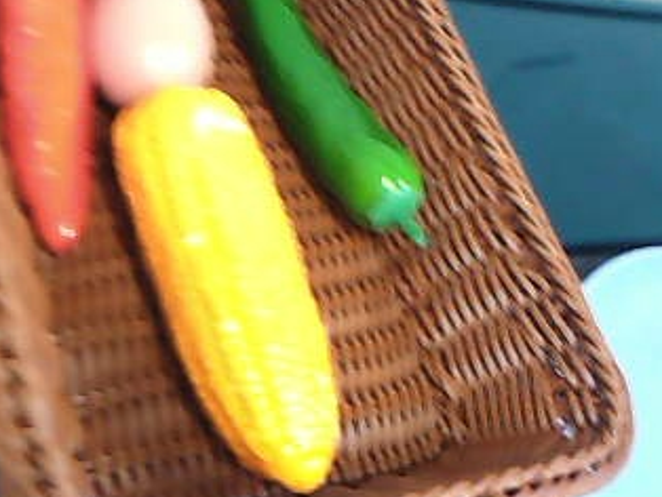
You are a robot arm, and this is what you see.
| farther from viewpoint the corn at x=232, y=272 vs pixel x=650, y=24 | Pixel x=650, y=24 |
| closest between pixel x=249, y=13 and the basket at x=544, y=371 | The basket at x=544, y=371 |
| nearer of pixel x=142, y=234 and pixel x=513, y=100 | Pixel x=142, y=234 |
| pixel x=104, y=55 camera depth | 0.342 meters |
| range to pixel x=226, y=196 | 0.301 meters |
